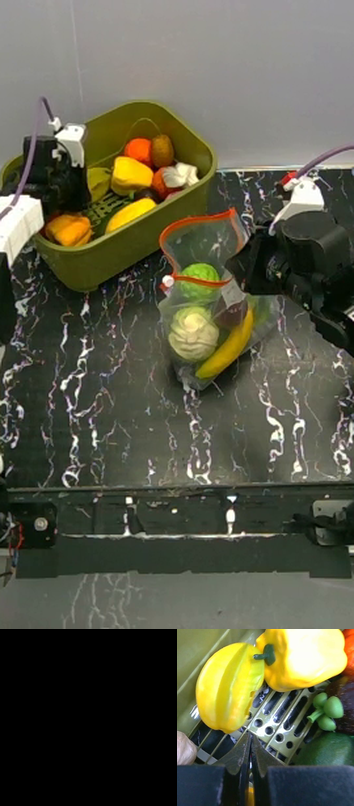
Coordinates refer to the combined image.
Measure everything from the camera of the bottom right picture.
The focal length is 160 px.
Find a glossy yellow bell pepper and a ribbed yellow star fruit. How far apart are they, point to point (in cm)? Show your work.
Glossy yellow bell pepper: pixel (305, 655), depth ≈ 13.8 cm
Ribbed yellow star fruit: pixel (228, 688), depth ≈ 14.0 cm
Offset across the image ≈ 7.3 cm
Depth offset = 14.0 − 13.8 = 0.2 cm
Straight-line distance = √(offset across the image² + depth offset²) = √(7.3² + 0.2²) = 7.3 cm
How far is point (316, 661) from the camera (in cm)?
14.1
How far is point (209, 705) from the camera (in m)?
0.14
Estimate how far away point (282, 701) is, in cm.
20.3
